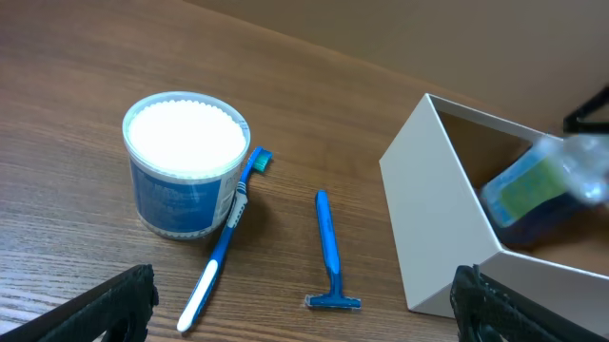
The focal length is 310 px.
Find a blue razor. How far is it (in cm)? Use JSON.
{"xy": [333, 300], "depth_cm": 23.3}
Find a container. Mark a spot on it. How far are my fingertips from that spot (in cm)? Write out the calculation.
Where the fingertips would meet: pixel (302, 281), depth ~ 9.5 cm
Container: pixel (183, 199), depth ~ 19.7 cm
Ahead = object depth - fingertip depth = 19.7 - 9.5 = 10.2 cm
Right of the fingertips ~ -7.7 cm
Down from the fingertips ~ -1.6 cm
Total distance = sqrt(ahead**2 + right**2 + down**2) = sqrt(10.2**2 + (-7.7)**2 + (-1.6)**2) = 12.9 cm
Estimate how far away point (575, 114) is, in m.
0.284
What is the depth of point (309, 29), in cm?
55.4
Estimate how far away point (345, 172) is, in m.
0.352
